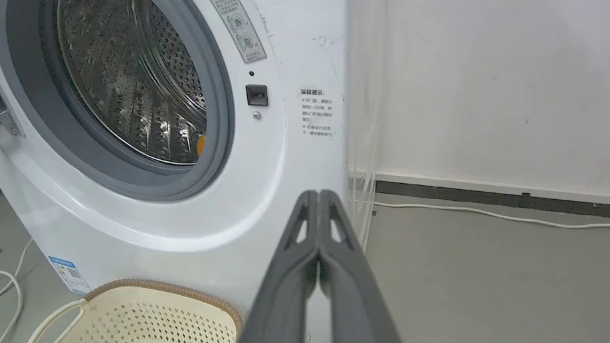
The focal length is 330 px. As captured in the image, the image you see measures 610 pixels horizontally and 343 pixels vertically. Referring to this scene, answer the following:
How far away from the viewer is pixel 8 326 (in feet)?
2.21

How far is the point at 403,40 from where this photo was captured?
75.3cm

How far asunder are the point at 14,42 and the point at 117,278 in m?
0.42

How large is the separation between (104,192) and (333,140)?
0.40 m

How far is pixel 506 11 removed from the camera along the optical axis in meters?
0.67

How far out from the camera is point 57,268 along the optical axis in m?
0.67

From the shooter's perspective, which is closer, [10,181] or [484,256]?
[10,181]

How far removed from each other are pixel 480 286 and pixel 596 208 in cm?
42.1

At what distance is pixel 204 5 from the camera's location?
1.021 ft

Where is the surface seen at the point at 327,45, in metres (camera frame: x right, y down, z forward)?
(0.019, -0.108, 0.278)

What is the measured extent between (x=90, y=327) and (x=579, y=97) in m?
1.09

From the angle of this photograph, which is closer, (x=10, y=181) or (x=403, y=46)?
(x=10, y=181)

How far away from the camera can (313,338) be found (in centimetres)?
51.2

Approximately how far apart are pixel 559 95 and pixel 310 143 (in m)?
0.70

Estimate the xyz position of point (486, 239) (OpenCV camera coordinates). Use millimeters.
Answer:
(452, 168, 788)

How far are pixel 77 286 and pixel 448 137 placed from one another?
934 mm

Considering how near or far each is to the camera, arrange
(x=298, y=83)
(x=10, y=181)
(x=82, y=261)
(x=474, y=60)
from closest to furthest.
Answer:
(x=298, y=83) → (x=10, y=181) → (x=82, y=261) → (x=474, y=60)

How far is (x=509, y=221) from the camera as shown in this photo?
0.83 metres

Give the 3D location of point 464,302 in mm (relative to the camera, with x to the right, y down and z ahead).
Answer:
(329, 270, 650)

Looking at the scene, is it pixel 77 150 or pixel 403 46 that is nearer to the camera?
pixel 77 150

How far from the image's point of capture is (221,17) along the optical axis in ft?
1.02

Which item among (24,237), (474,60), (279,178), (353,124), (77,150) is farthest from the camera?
(24,237)

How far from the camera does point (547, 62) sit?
0.69m
